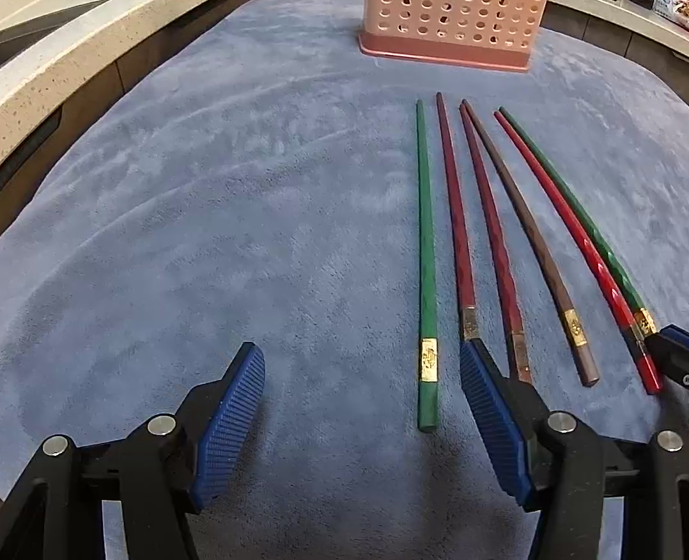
Quick one: the point at (672,326) nearer the lens than the point at (197,172)?
[A] Yes
[B] No
[A] Yes
Tell me the distance between the camera and the point at (521,293).
[A] 40.3 cm
[B] 88.4 cm
[C] 8.4 cm
[D] 18.4 cm
[D] 18.4 cm
camera to the point at (642,62) distance pls
[A] 28.8 cm
[B] 60.1 cm
[B] 60.1 cm
